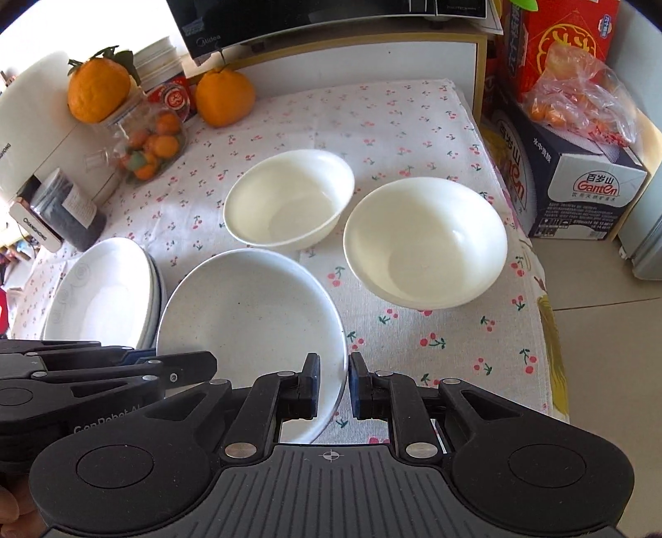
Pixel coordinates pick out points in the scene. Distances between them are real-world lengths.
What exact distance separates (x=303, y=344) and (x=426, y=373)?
0.309 feet

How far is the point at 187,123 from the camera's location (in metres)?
0.446

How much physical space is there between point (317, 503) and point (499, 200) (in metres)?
0.294

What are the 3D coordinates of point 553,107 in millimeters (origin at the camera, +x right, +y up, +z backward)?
(400, 323, -382)

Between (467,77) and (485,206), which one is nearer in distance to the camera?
(485,206)

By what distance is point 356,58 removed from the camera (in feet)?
1.323

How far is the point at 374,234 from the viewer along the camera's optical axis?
24.2cm

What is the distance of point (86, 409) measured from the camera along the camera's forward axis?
0.236 feet

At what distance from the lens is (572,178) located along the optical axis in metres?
0.418

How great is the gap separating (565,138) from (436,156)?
355 millimetres

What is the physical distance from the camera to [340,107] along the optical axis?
394 millimetres

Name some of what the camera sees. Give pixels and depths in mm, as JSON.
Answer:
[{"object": "stacked plate", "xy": [99, 302], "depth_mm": 267}]

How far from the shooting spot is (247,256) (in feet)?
0.508

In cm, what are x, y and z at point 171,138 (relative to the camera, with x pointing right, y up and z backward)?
(-24.4, 22.4, -38.5)

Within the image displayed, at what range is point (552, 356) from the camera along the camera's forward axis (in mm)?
189

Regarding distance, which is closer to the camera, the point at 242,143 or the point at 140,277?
the point at 140,277

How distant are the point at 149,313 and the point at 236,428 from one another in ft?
0.650

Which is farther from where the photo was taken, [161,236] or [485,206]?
[161,236]
